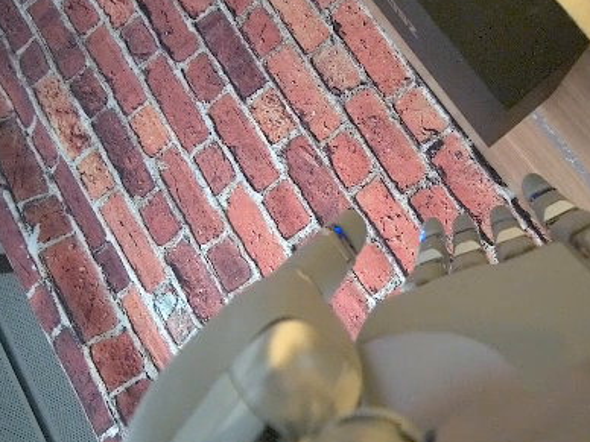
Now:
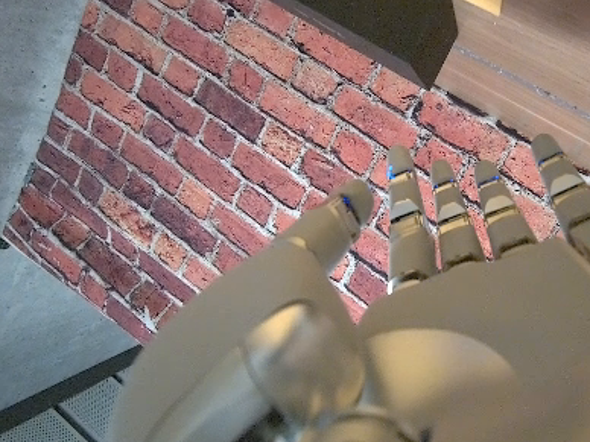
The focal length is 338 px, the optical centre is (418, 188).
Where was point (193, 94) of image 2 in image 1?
[197, 18]
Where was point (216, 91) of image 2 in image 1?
[224, 28]
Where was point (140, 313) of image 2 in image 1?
[27, 230]
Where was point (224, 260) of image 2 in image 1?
[154, 212]
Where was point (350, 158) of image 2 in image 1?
[342, 165]
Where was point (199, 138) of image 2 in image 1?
[183, 67]
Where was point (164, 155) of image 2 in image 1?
[134, 67]
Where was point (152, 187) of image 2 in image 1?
[106, 96]
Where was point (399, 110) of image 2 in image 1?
[415, 139]
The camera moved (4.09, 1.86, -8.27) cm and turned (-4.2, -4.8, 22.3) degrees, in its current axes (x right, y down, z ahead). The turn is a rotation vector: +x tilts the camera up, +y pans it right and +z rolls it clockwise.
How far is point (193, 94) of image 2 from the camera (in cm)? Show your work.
In image 1: (197, 18)
Lens distortion: small, but non-square pixels can throw off triangulation
Depth by eye ≈ 73.9 cm
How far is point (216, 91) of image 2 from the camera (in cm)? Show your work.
In image 1: (224, 28)
Lens distortion: small, but non-square pixels can throw off triangulation
Depth by eye ≈ 72.6 cm
